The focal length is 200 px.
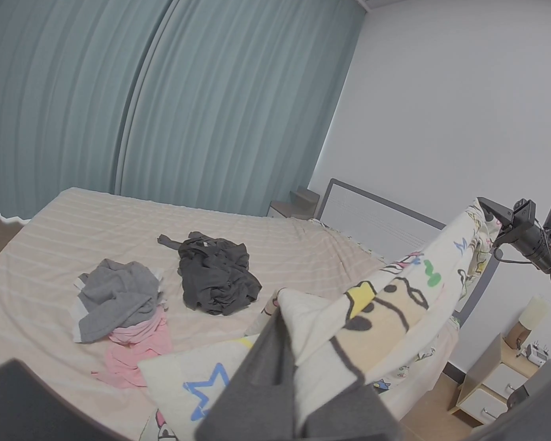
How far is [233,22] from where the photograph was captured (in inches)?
43.31

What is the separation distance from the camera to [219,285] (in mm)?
605

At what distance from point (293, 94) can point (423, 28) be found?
134.2cm

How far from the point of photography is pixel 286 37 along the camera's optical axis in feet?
4.346

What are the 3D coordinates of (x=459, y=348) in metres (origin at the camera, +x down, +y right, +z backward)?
(0.795, 1.042, -0.811)

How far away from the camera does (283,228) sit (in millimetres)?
1535

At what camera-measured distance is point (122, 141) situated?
114.2cm

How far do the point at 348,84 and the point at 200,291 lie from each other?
7.274 feet

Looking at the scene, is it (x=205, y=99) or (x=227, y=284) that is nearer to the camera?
(x=227, y=284)

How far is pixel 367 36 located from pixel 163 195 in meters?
2.526

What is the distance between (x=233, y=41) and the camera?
1.175 meters

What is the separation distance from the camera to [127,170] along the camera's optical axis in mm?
1248

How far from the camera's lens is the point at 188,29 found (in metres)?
1.000

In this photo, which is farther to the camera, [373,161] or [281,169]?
[281,169]

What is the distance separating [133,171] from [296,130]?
1.413 m

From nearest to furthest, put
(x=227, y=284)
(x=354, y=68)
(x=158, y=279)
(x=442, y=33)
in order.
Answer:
(x=158, y=279)
(x=227, y=284)
(x=442, y=33)
(x=354, y=68)

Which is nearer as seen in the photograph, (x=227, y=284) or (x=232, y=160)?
(x=227, y=284)

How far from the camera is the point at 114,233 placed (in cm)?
78.2

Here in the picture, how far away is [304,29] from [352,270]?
2003mm

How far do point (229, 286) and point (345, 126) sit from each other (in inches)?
70.34

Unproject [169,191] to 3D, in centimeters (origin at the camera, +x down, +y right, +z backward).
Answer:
(-20.3, -80.8, -146.2)

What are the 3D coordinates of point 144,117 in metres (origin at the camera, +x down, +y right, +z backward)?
(-0.667, -0.906, -1.158)

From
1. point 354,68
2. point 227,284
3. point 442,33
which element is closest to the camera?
point 227,284
